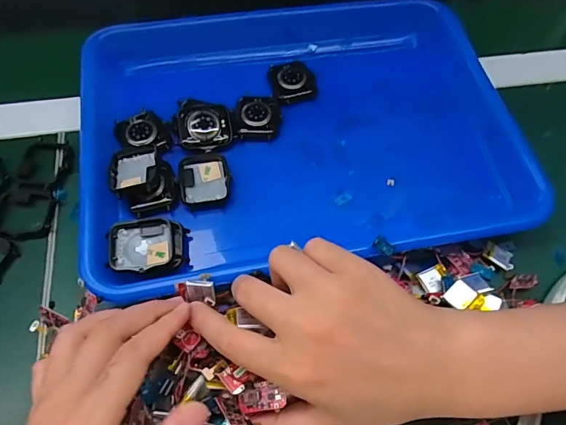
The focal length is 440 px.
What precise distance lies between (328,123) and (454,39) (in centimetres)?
14.3

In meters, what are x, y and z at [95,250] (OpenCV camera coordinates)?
(-0.122, 0.025, 0.283)

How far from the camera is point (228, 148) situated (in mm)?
345

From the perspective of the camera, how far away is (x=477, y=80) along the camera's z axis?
37.1cm

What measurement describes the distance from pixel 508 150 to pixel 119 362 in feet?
1.012

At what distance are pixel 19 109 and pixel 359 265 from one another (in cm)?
35.5

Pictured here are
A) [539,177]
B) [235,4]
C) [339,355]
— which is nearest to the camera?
[339,355]

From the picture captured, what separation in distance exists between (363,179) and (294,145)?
0.062 metres

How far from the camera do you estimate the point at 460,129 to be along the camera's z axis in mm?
360

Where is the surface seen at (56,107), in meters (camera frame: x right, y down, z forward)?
(-0.215, -0.099, 0.416)

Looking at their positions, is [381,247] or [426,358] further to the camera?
[381,247]

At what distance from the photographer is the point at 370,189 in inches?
13.29

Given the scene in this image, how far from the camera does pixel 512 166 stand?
13.09 inches

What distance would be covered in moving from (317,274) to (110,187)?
0.170m

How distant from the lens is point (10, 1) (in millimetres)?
1335

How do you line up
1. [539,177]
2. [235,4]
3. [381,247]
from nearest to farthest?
1. [381,247]
2. [539,177]
3. [235,4]

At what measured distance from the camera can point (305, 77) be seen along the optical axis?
0.378 m

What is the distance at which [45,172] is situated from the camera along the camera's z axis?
1.153ft

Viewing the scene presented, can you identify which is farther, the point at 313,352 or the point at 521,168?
the point at 521,168

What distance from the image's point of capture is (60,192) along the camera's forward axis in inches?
13.56

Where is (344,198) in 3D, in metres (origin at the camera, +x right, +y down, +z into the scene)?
(0.047, -0.011, 0.334)

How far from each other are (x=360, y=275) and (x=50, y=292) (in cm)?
22.2

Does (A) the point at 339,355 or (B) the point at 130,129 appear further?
(B) the point at 130,129
